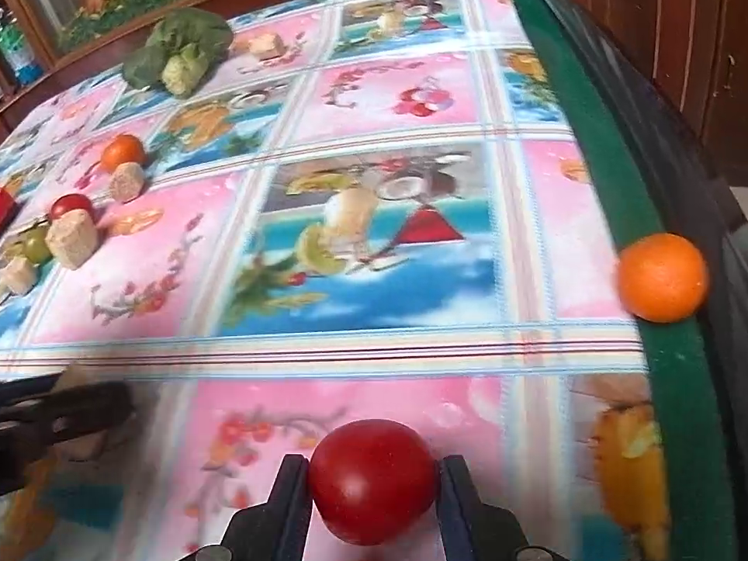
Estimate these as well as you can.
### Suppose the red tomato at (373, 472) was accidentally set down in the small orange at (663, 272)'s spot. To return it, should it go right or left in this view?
left

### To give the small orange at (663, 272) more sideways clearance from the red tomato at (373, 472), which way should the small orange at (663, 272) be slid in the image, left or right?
right

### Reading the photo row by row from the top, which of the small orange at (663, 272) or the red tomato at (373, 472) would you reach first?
the small orange

